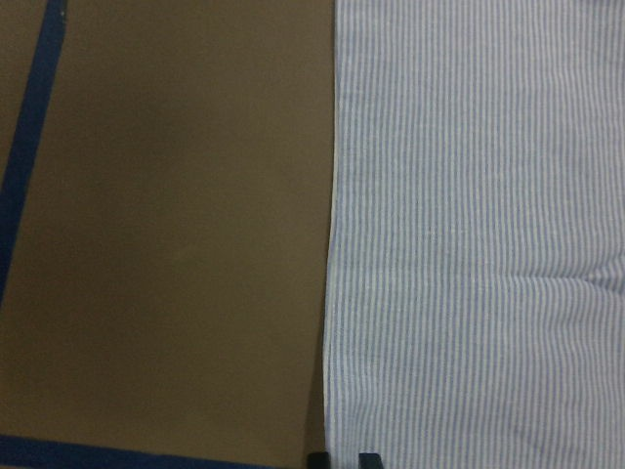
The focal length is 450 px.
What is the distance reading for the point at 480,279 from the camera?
17.3 centimetres

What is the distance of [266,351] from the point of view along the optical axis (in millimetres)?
168

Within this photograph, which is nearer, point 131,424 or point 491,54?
point 131,424

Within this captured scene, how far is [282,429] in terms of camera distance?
164mm

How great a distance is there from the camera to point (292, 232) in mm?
174

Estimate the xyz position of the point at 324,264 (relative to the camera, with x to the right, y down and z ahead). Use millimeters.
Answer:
(4, 10, 173)

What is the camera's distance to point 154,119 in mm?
178

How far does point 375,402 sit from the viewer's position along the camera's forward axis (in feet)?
0.546

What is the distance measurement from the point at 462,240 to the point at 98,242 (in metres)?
0.138

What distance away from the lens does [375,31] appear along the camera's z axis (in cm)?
18.8

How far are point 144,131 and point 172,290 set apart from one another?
0.063 meters

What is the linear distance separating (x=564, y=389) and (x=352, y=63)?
15.0 centimetres

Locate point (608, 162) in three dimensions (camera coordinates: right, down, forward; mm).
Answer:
(120, -30, 184)

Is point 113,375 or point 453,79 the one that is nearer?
point 113,375

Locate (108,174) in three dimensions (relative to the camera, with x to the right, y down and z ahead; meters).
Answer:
(-0.078, -0.024, 0.174)

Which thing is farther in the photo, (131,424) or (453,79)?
(453,79)

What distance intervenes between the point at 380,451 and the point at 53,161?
163 mm

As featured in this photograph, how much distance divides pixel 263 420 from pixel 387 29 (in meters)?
0.162

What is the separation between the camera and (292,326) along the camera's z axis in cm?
16.9

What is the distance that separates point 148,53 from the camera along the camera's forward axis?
181 millimetres

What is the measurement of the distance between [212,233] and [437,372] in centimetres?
9.9
